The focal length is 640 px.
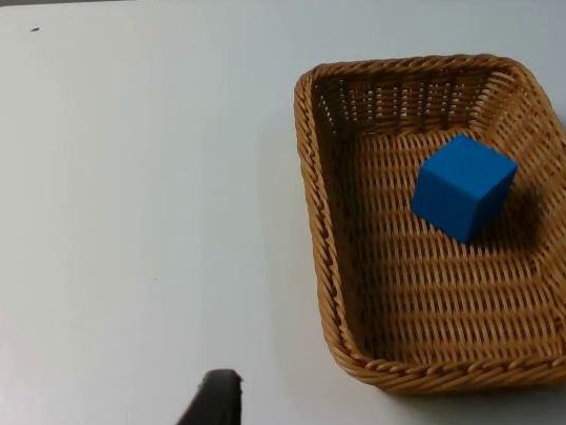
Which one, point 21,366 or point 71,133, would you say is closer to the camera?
point 21,366

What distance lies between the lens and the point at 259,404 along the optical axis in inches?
16.51

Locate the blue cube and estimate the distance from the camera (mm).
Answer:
[463, 187], 459 mm

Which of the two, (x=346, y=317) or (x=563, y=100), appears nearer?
(x=346, y=317)

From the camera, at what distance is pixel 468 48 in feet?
2.241

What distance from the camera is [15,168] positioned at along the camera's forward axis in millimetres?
574

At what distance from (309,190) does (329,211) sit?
0.028 metres

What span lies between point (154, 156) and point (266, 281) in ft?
0.573

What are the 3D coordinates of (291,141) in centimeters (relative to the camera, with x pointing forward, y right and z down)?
(59.2, 0.8, -6.5)

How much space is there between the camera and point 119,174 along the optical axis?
22.30 inches

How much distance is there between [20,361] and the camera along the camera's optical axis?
0.443m

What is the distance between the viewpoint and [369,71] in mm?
548

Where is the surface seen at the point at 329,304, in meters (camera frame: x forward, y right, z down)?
(0.396, 0.028, 0.057)

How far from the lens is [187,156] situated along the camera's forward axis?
0.581m

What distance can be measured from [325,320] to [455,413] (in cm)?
10.8

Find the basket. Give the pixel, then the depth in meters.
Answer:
[313, 206], 0.450 meters

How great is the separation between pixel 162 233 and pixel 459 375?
10.32 inches

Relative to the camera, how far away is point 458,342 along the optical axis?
1.440ft

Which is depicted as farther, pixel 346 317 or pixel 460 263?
pixel 460 263
